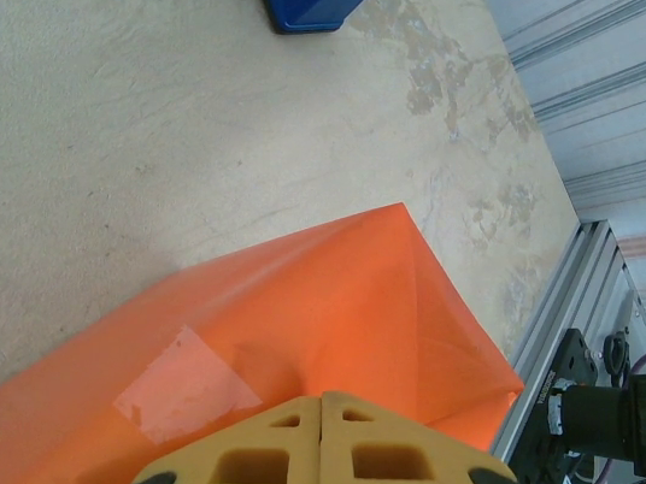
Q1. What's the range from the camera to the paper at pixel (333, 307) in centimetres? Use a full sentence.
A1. The estimated depth of the paper at pixel (333, 307) from the camera is 10.7 centimetres.

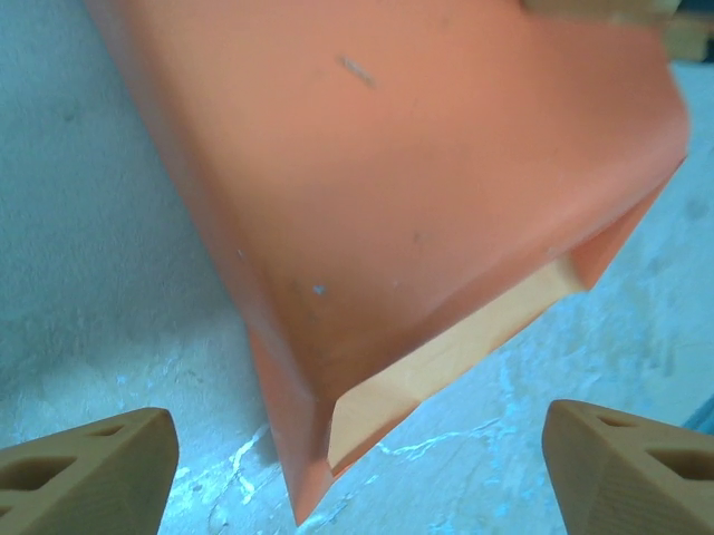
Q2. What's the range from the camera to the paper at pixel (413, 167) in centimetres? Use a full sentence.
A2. The estimated depth of the paper at pixel (413, 167) from the camera is 9.4 centimetres.

